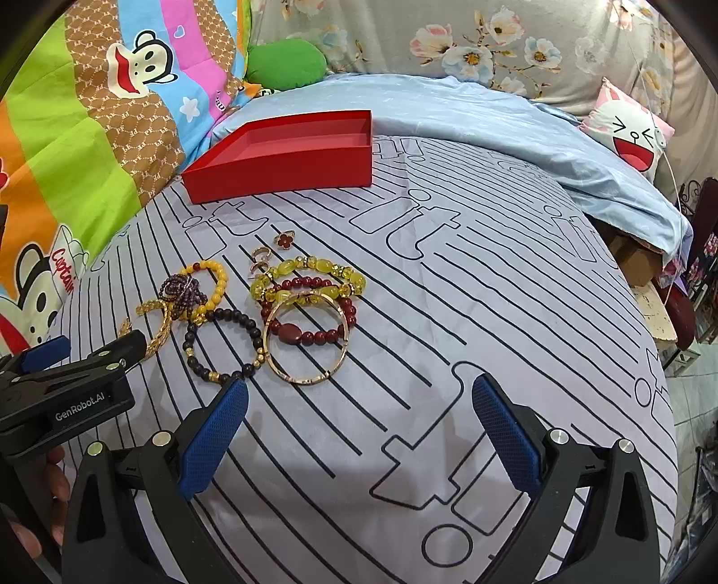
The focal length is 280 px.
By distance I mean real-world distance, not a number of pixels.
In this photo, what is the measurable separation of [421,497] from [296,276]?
175 millimetres

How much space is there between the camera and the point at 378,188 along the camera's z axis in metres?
0.296

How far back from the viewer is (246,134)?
0.427 metres

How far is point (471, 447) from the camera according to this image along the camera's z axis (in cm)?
12.5

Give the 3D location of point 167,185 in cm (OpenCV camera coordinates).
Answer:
(-35.2, -21.4, 38.6)

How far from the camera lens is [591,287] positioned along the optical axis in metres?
0.192

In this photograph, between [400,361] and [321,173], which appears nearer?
[400,361]

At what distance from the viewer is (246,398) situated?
0.111 m

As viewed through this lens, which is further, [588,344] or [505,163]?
[505,163]

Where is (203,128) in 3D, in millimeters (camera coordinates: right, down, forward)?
(-341, -375, 445)

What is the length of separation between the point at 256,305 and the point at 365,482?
5.56 inches

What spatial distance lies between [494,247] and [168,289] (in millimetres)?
283

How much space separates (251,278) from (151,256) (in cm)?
14.8

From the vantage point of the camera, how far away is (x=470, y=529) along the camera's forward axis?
9.5 cm

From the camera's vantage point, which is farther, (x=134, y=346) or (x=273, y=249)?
(x=273, y=249)

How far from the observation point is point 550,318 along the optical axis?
0.572 feet

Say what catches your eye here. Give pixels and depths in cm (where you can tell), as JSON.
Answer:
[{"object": "gold bangle", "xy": [308, 340]}, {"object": "rabbit pillow", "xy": [629, 130]}, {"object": "green cushion", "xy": [287, 61]}, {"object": "light blue sheet", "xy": [493, 120], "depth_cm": 47.2}]

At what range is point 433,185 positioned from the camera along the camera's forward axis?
302 mm
